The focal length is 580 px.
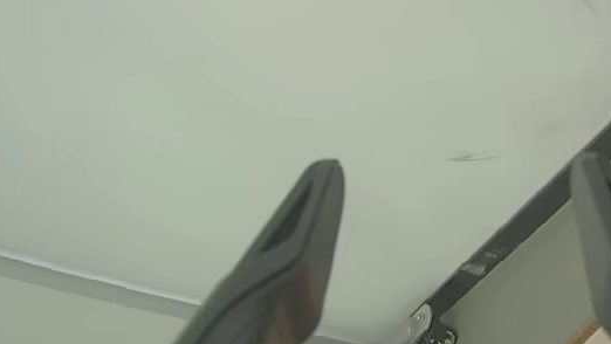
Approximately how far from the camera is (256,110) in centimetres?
69.5

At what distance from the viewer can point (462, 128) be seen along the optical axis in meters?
0.680

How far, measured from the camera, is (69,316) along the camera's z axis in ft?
2.986

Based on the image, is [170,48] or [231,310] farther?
[170,48]

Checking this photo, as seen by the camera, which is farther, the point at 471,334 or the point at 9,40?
the point at 471,334

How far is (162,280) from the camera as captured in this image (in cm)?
95.6

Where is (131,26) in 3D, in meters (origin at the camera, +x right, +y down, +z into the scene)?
(-0.171, -0.148, 0.629)

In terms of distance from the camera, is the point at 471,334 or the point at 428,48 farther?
the point at 471,334

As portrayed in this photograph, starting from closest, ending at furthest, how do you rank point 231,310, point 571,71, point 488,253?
point 231,310, point 571,71, point 488,253

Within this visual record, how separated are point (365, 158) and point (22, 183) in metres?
0.439

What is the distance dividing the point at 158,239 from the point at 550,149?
0.560m

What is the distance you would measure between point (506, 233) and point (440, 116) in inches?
9.74

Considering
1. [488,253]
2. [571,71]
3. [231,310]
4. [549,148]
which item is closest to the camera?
[231,310]

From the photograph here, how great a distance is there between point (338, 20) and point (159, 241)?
0.458 meters

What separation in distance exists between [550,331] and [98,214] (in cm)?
61.9

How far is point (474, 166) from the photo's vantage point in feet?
2.373

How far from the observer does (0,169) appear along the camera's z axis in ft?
2.640

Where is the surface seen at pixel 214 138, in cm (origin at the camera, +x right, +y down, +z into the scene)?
(-10.4, -4.1, 73.4)

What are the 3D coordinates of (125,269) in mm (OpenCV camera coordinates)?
(-260, 145, 944)

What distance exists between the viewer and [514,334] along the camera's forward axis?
0.770 m

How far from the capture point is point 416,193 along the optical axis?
771 mm

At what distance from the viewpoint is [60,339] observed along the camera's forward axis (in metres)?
0.886

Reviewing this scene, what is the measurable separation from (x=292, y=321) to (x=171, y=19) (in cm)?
57.3
